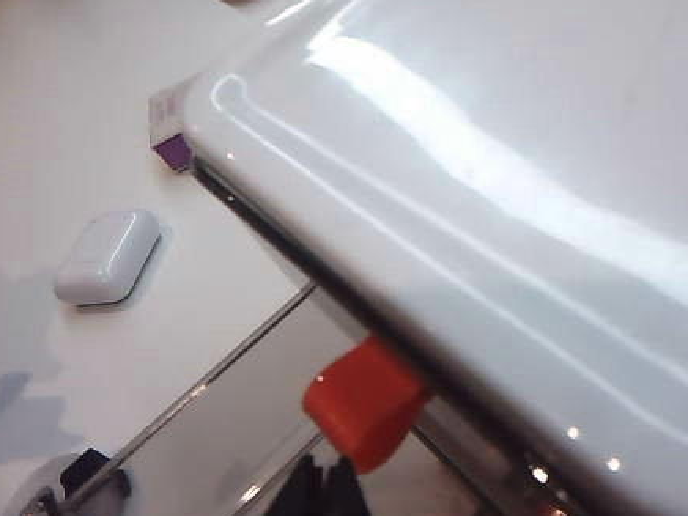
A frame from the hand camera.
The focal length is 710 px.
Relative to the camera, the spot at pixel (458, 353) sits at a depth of 8 cm.
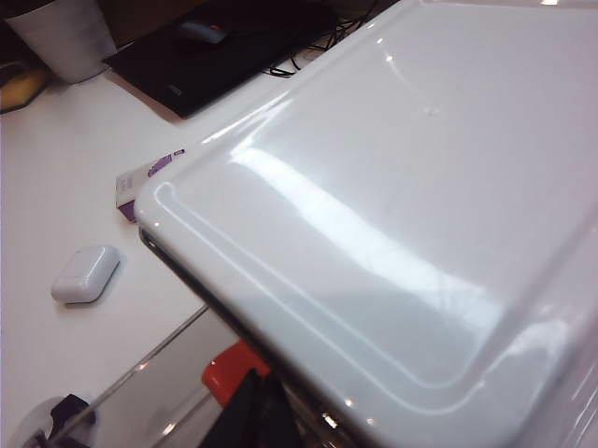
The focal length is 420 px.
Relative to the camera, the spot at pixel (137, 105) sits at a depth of 64 cm.
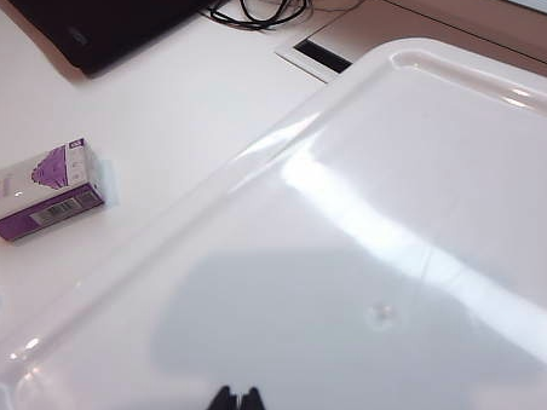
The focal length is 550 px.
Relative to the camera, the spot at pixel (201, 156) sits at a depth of 42 cm.
